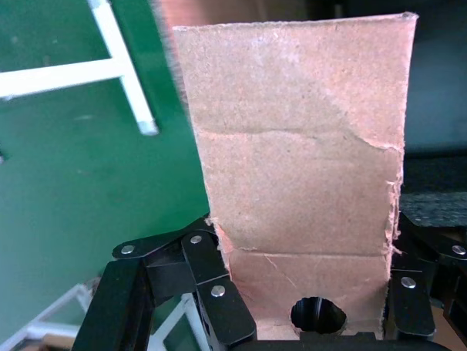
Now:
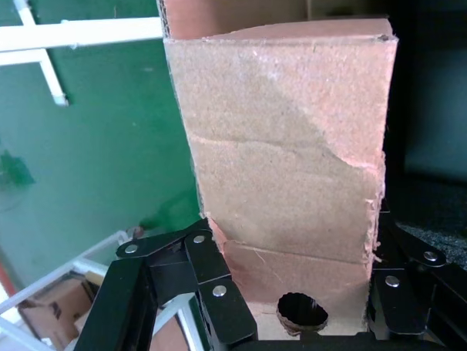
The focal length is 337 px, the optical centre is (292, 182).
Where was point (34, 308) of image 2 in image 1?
out of view
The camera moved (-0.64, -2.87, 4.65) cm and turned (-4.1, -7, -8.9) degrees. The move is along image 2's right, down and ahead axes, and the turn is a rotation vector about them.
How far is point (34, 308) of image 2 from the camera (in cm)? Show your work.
Same point in image 1: out of view, so can't triangulate
Depth ≈ 164.5 cm
